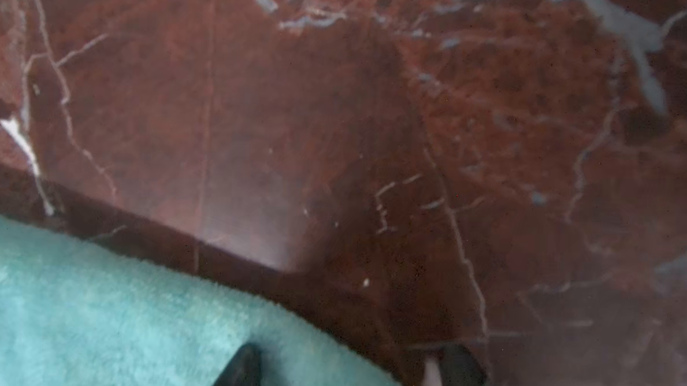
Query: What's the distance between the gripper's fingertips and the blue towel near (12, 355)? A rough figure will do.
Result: 4 inches
